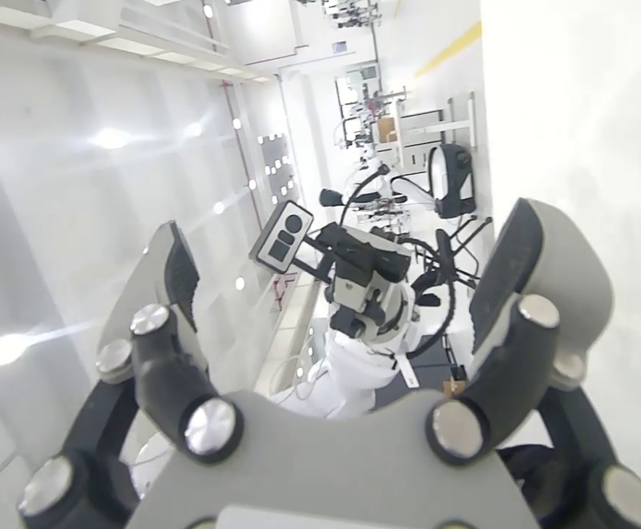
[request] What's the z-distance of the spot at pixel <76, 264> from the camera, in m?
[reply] 4.191
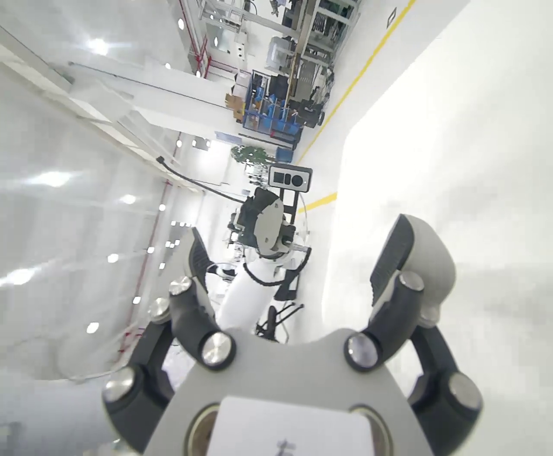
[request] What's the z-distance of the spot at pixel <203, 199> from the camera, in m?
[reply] 6.885
